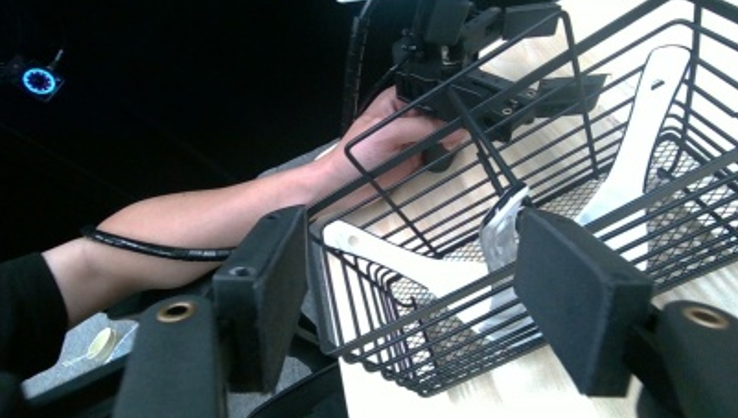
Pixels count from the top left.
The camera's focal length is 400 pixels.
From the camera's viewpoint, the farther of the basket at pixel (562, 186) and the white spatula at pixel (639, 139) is the basket.
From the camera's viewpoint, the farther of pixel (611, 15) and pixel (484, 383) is pixel (611, 15).
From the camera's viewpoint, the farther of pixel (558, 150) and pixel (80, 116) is pixel (80, 116).
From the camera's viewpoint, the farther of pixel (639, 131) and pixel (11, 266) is pixel (11, 266).
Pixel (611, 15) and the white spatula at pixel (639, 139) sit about 22.5cm from each other.
